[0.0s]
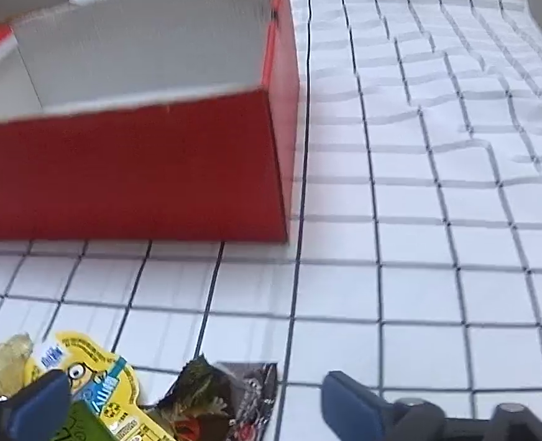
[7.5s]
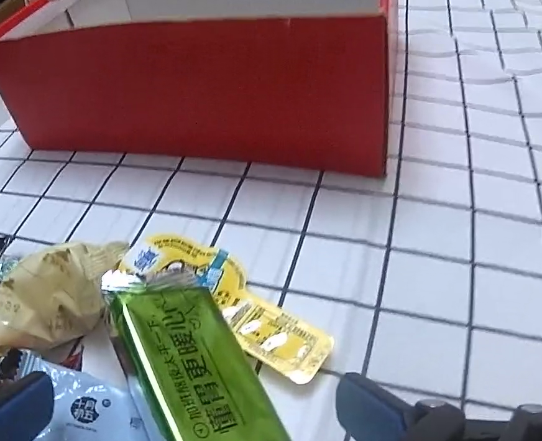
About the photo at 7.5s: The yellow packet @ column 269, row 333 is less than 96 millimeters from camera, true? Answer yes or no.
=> No
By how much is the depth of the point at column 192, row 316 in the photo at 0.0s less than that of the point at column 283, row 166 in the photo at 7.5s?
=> 46 millimeters
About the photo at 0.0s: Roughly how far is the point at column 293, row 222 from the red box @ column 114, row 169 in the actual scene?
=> 117 millimeters
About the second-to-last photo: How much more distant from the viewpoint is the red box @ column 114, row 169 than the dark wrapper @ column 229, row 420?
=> 70 millimeters
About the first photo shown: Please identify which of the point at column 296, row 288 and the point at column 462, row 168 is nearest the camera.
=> The point at column 296, row 288
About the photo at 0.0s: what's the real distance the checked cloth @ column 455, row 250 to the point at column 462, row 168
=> 82 millimeters
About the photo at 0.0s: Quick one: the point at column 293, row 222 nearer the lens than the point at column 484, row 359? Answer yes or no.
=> No
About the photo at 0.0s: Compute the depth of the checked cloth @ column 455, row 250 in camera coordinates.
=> 269 millimeters
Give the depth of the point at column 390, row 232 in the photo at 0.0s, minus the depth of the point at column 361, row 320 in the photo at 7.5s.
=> 67 millimeters
